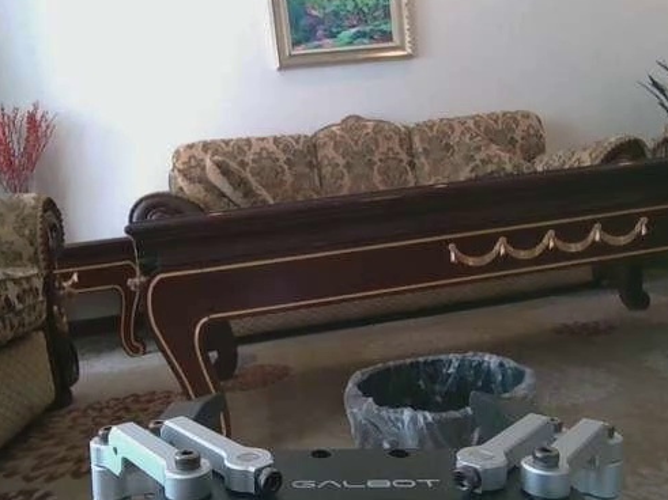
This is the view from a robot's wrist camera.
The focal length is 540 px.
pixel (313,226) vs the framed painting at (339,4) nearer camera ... pixel (313,226)
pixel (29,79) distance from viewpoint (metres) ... 2.84
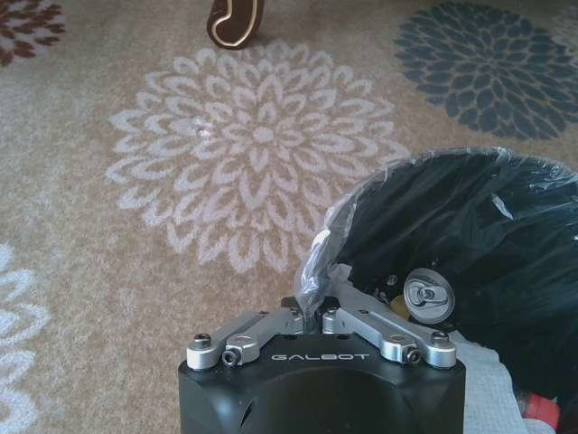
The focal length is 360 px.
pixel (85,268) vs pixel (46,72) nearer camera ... pixel (85,268)
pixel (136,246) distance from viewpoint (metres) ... 0.45
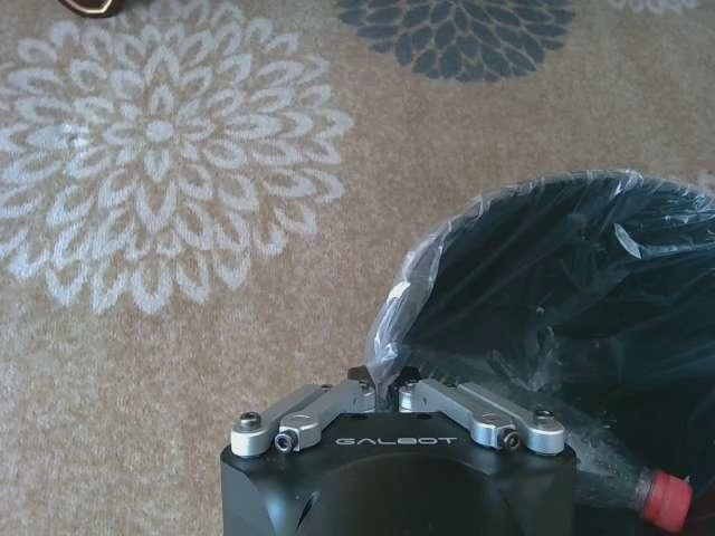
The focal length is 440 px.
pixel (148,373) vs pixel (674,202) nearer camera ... pixel (674,202)
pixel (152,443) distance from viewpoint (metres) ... 0.40
